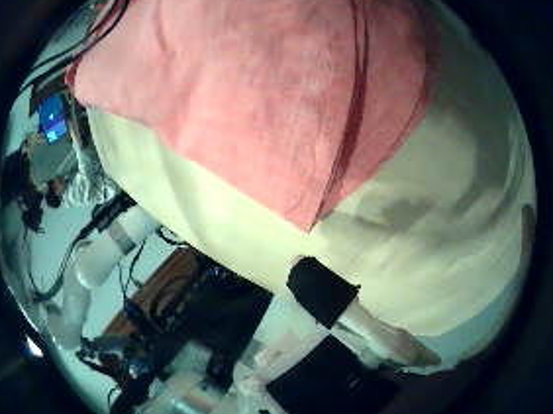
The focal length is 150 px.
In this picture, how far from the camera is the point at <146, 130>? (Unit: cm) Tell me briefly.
Looking through the camera, the point at <146, 130> is about 11.4 cm away.

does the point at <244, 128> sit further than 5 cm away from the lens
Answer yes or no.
yes

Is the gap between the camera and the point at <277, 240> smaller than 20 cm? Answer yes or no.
yes

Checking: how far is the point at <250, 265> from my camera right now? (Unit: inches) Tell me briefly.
The point at <250, 265> lies at roughly 7.2 in from the camera.

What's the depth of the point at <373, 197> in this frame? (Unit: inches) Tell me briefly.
The camera sees the point at <373, 197> at a depth of 2.8 in.

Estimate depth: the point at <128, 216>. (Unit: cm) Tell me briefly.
In camera coordinates, the point at <128, 216> has a depth of 27.9 cm.

